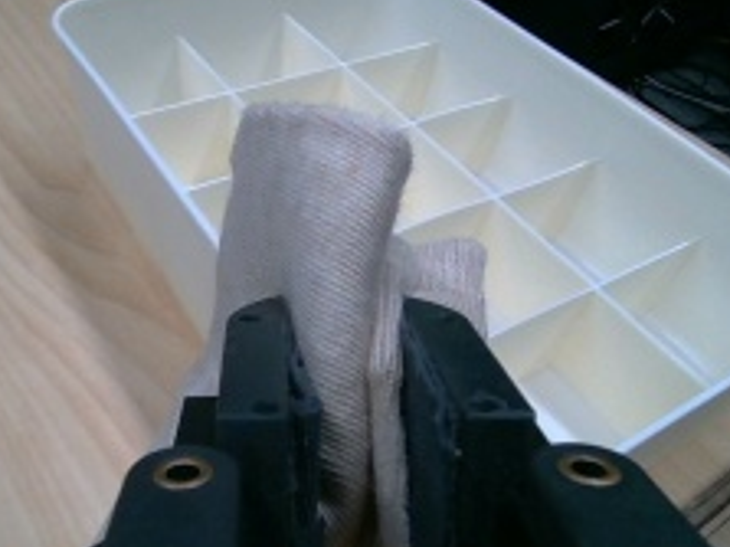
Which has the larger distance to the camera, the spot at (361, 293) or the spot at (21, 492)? the spot at (21, 492)
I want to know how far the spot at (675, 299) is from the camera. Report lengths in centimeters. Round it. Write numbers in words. thirty-three centimetres
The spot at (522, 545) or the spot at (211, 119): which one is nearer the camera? the spot at (522, 545)
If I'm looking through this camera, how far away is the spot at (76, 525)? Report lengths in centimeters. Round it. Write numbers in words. twenty-three centimetres
